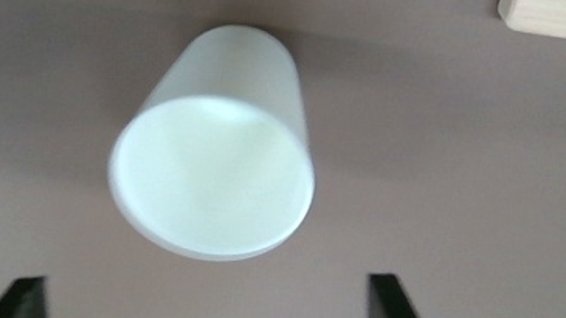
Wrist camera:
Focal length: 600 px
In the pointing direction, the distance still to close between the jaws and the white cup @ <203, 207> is 86 mm.
